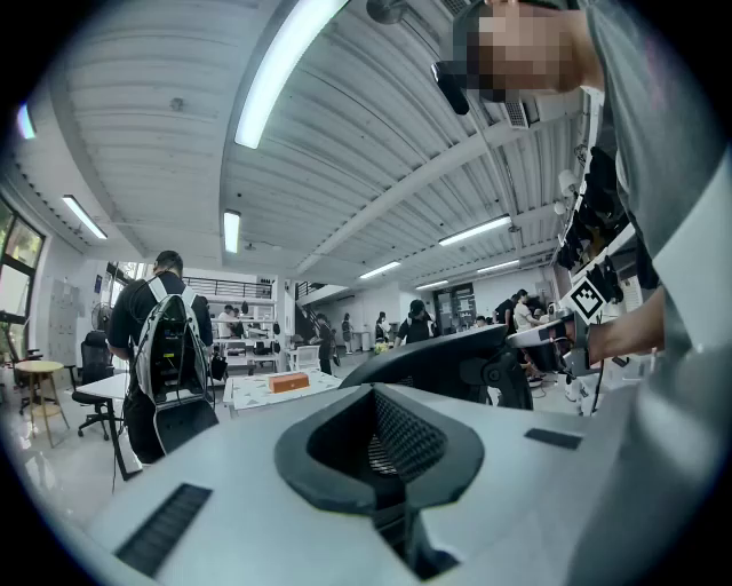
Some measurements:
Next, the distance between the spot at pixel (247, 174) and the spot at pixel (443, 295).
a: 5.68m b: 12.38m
a
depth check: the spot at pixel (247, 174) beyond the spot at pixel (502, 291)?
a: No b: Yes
a
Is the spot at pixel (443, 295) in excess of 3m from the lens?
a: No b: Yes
b
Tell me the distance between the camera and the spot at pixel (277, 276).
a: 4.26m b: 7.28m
a
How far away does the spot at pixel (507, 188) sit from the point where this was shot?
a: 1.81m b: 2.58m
a
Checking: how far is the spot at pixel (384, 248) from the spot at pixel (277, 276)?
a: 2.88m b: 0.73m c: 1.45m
a
